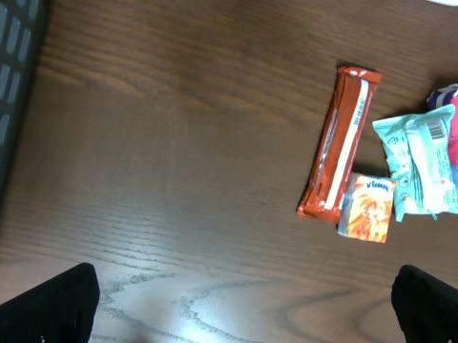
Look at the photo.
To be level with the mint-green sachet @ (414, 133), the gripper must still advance two hundred fifty-seven millimetres.
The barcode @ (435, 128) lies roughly three hundred thirty-one millimetres from the fingertips.
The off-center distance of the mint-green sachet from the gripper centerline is one hundred ninety-one millimetres to the right.
